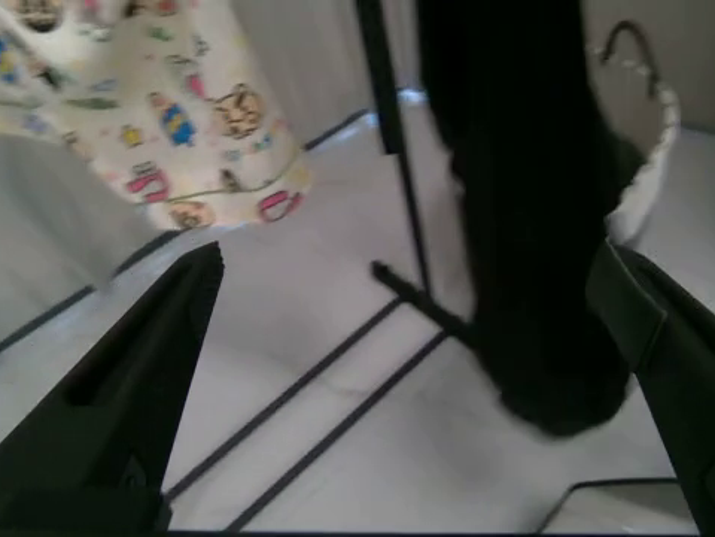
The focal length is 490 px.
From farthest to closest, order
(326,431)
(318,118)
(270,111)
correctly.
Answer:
(318,118) → (326,431) → (270,111)

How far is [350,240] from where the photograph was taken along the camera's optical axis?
1.299 meters

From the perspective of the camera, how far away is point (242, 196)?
484 mm

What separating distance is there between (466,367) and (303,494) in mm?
396

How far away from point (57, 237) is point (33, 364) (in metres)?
0.324

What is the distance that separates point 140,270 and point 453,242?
874 mm

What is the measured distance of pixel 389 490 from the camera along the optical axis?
0.848 meters

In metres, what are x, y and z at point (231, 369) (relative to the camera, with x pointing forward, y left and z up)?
(1.095, 0.283, -0.227)

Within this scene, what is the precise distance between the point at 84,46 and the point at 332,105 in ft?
4.172

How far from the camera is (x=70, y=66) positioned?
406 mm

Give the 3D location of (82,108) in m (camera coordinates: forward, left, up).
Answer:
(0.475, 0.268, 0.156)

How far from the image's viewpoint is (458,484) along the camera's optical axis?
831 millimetres

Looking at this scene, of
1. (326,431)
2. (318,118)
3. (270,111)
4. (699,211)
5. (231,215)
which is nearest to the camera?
(270,111)

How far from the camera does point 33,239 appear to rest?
1216 mm

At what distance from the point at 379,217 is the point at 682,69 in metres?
0.898

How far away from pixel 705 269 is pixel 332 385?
83.2 centimetres

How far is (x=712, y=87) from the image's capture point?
4.036 ft

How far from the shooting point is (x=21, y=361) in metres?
1.236

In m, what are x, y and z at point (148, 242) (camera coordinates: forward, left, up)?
(1.416, 0.607, 0.075)

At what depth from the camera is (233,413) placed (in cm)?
101.7

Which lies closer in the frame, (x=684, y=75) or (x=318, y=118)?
(x=684, y=75)

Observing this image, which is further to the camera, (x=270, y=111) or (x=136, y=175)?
(x=136, y=175)

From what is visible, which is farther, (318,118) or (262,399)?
(318,118)
